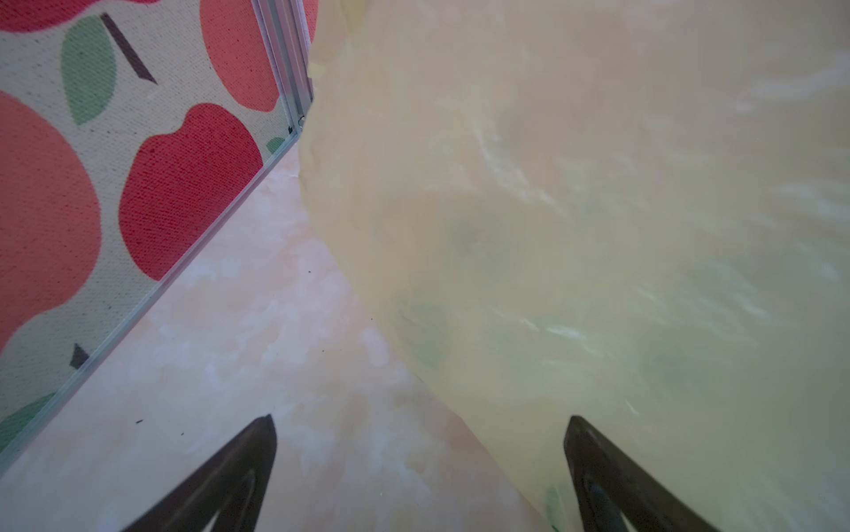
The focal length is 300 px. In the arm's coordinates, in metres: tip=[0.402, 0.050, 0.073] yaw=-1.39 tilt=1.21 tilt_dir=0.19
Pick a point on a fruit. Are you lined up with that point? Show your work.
Fruit: at (196, 167)
Spot straight below the gripper: (418, 474)
Gap right in the image ≈ -0.215 m
Gap up in the image ≈ 0.236 m
Image right, in the arm's axes = (cos(yaw), sin(yaw)) = (cos(-1.39), sin(-1.39)) = (0.180, -0.984)
Image up, in the arm's axes = (-sin(yaw), cos(yaw)) = (0.984, 0.180)
Move = gap right · image right + gap up · image up = -0.215 · (0.180, -0.984) + 0.236 · (0.984, 0.180) = (0.194, 0.254) m
Target = tip + move = (0.402, 0.050) + (0.194, 0.254) = (0.596, 0.304) m
Length of the move = √(0.194² + 0.254²) = 0.320 m
Lined up (within 0.02 m)? 0.320 ≥ 0.02, so no
